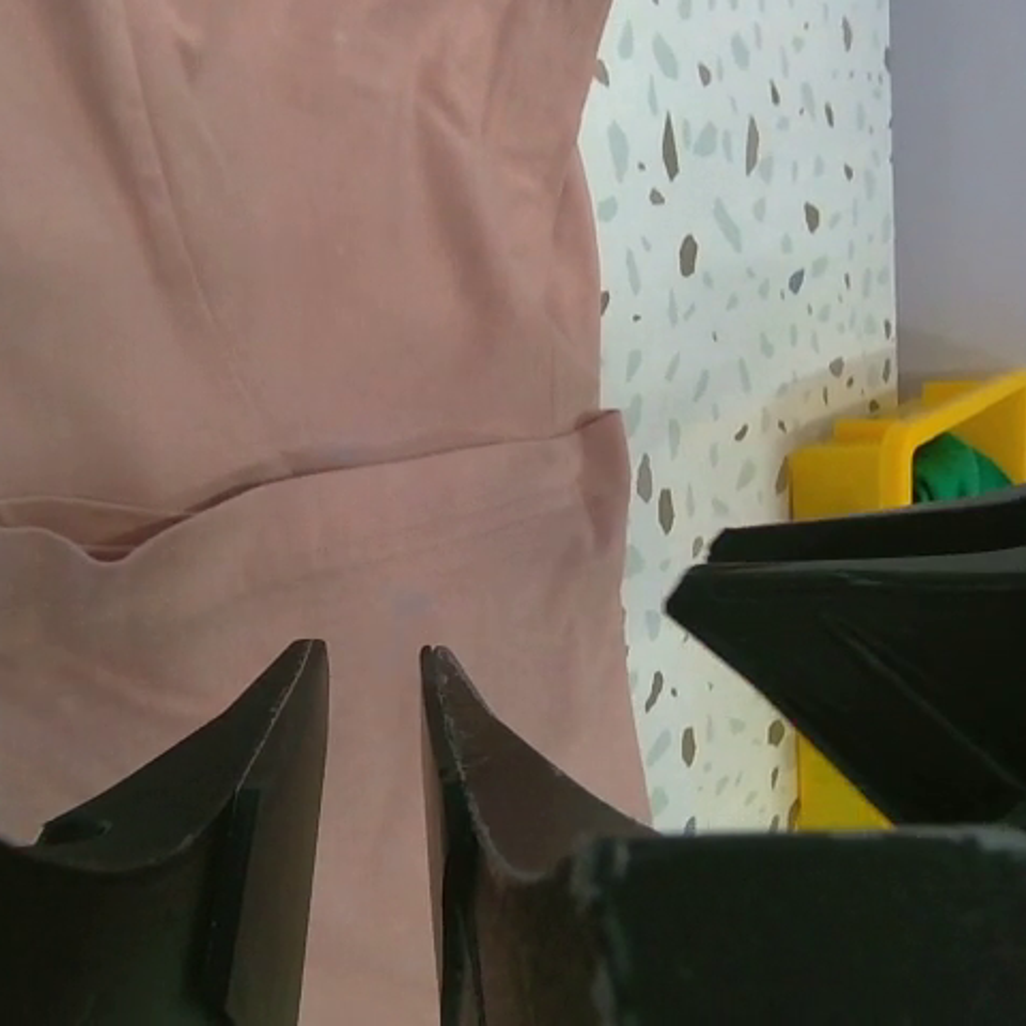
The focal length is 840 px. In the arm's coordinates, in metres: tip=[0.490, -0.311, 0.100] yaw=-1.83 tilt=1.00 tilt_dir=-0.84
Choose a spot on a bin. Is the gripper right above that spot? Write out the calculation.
Bin: pixel (918, 417)
Spot straight below the gripper: (197, 608)
Gap right in the picture ≈ 0.377 m
Gap up in the picture ≈ 0.061 m
Picture right, in the arm's axes = (cos(yaw), sin(yaw)) = (cos(-1.83), sin(-1.83)) = (-0.256, -0.967)
Picture up, in the arm's axes = (-sin(yaw), cos(yaw)) = (0.967, -0.256)
Move = gap right * picture right + gap up * picture up = 0.377 * (-0.256, -0.967) + 0.061 * (0.967, -0.256) = (-0.038, -0.380) m
Target = tip + move = (0.490, -0.311) + (-0.038, -0.380) = (0.452, -0.691) m
Distance to move = sqrt((-0.038)^2 + (-0.380)^2) = 0.382 m
Lined up (within 0.02 m)? 0.382 >= 0.02, so no
